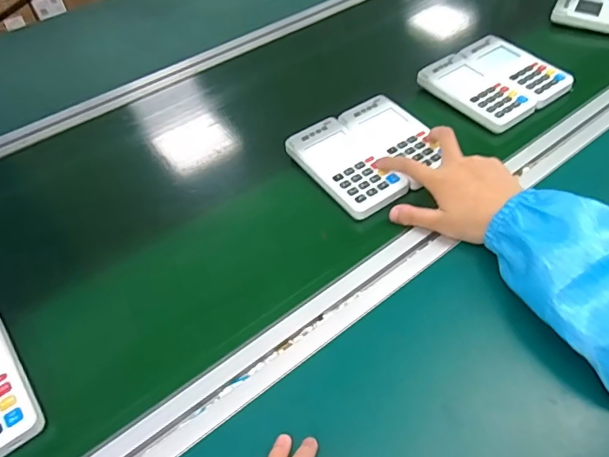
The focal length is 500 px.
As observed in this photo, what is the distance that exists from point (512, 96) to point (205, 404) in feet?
1.532

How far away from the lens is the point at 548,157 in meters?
0.525

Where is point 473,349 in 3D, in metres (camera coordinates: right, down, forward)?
(0.150, 0.105, 0.426)

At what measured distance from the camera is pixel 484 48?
0.631 metres

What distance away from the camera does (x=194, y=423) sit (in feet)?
1.275

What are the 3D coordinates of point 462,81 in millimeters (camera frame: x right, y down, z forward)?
(196, -181, 592)

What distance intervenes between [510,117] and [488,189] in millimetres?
159

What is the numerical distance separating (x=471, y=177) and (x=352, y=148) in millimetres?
142

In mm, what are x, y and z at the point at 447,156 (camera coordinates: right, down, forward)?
(140, -70, 466)

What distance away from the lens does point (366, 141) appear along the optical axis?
54.2 cm

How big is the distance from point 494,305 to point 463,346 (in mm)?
45

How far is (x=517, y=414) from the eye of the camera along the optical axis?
0.395m

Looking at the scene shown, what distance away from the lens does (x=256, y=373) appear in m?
0.406

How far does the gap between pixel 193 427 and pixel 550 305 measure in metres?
0.284

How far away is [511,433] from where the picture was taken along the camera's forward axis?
0.392 m

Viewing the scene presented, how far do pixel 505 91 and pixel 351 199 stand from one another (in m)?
0.248

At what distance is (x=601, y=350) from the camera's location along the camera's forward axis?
1.096 feet

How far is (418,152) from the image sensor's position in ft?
1.716
